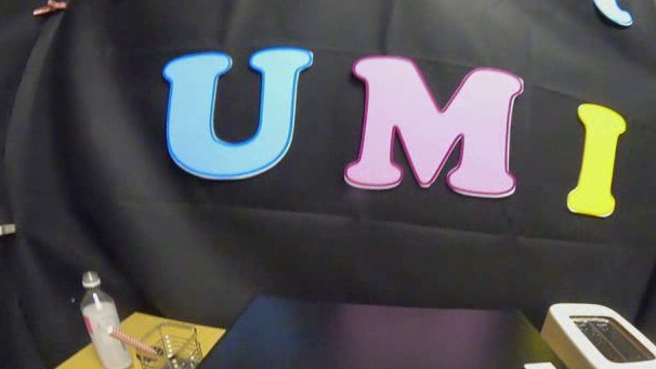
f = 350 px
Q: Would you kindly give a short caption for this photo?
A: Colourful letters on black fabric
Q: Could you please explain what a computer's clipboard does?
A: It temporarily holds copied or cut content so that it can be pasted elsewhere.
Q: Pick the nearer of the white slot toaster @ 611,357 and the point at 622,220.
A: Closer: the white slot toaster @ 611,357
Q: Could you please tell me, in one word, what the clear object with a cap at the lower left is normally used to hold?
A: Liquid
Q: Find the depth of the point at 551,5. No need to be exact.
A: Depth: 669 mm.
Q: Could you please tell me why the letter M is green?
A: The letter M is actually pink, not green.
